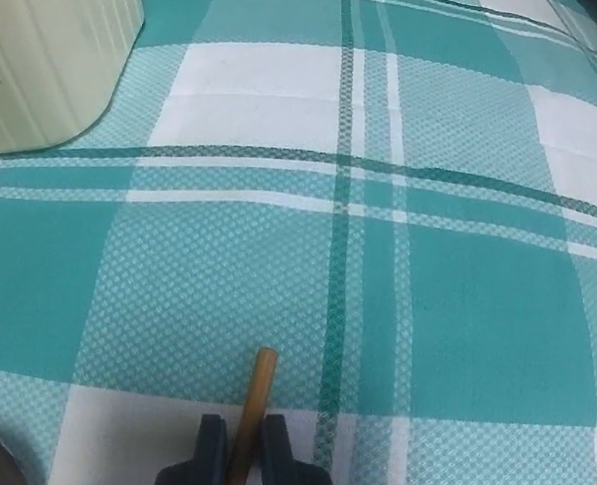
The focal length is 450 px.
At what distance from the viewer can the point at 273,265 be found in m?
0.146

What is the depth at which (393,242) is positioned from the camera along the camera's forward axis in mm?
154

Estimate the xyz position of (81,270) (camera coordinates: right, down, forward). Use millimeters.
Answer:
(-74, 8, 140)

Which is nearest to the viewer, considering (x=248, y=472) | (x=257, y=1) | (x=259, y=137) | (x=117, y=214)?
(x=248, y=472)

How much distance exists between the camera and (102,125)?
0.179 meters

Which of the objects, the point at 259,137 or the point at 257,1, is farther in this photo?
the point at 257,1

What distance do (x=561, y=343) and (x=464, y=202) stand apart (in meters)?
0.064

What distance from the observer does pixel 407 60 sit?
8.42 inches

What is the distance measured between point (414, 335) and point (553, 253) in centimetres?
7.4

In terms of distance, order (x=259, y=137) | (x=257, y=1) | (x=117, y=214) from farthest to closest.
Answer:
(x=257, y=1) > (x=259, y=137) > (x=117, y=214)

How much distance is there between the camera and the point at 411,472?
0.113m

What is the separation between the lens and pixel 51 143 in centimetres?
16.7

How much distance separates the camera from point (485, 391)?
0.417 ft

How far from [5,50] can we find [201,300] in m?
0.115

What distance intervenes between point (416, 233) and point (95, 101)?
14.1 cm

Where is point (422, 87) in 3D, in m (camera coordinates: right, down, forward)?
(0.060, -0.075, 0.202)

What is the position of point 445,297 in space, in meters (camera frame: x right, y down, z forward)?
(0.049, 0.017, 0.144)

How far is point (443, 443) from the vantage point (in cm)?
11.8

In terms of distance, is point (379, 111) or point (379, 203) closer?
point (379, 203)

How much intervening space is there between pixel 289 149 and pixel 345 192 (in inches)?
1.14

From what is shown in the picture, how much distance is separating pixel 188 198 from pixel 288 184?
36mm

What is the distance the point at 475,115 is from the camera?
195 millimetres
